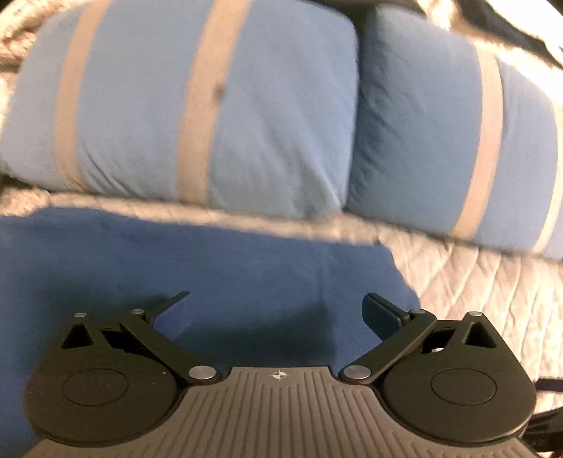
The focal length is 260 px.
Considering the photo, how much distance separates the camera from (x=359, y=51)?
0.855ft

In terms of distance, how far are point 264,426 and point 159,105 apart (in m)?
0.305

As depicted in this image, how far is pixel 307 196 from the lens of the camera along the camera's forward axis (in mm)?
308

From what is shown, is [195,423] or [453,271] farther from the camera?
[453,271]

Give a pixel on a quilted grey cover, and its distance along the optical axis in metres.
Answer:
[486, 289], 0.250 metres

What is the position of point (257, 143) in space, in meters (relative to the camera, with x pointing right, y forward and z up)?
(-0.026, 0.272, 0.102)

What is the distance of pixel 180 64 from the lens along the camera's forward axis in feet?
0.751

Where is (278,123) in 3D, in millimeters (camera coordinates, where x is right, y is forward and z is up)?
(-2, 265, 123)

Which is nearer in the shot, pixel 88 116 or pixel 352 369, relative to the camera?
pixel 352 369

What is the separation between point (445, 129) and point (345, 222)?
0.598 feet

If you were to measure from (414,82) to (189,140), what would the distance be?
10.95 inches

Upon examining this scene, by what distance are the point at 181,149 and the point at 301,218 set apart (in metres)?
0.166

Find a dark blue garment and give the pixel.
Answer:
(197, 268)

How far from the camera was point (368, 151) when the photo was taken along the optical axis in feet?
0.962

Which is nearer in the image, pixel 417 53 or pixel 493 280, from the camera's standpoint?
pixel 417 53

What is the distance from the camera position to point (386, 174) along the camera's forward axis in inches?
11.81

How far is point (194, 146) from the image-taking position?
0.887 feet

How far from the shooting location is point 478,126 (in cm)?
24.8

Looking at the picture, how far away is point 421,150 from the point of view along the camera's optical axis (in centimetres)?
27.6
